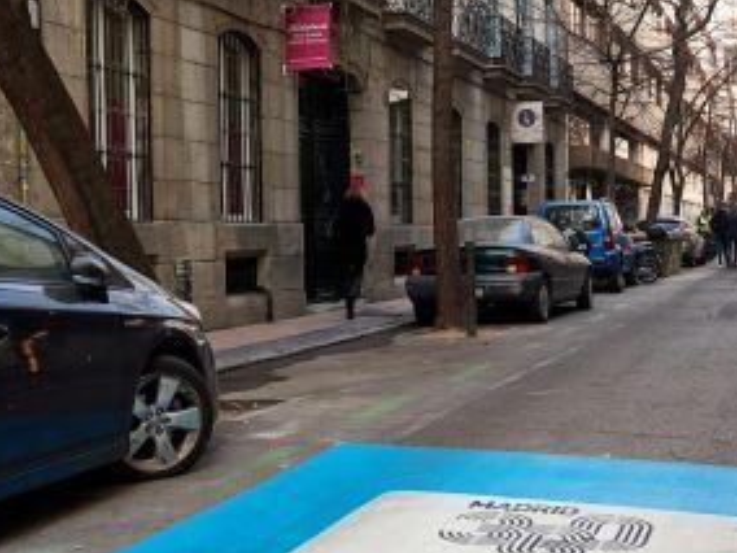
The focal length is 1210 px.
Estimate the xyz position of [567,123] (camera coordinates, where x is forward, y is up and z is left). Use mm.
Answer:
(41244, 5177, -6716)

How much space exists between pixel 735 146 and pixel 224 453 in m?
61.3

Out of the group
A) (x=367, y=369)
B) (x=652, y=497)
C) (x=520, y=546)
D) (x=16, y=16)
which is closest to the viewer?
(x=520, y=546)

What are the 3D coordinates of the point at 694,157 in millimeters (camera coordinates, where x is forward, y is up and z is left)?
(65404, 6388, -17459)

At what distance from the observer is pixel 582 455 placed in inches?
278

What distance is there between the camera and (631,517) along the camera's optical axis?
18.2 ft

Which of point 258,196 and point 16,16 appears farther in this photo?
point 258,196

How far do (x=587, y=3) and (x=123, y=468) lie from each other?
32.3 metres

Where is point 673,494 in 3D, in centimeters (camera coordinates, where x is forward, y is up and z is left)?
(603, -109, -152)

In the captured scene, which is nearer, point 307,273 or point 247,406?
point 247,406

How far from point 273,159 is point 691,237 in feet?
83.3

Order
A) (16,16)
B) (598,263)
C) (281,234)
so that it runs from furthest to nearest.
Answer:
(598,263), (281,234), (16,16)

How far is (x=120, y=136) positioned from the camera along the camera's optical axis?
15.5 meters

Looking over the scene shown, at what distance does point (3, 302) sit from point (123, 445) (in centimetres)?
121

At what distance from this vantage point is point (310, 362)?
42.4 feet

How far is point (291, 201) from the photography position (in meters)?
19.6

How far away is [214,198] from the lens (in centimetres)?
1737

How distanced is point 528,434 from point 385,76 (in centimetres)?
1628

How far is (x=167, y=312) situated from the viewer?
6.48 metres

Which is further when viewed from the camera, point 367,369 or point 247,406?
point 367,369

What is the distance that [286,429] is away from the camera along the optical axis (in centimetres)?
821

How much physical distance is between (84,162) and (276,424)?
2.65m

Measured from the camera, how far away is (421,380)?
1082 cm
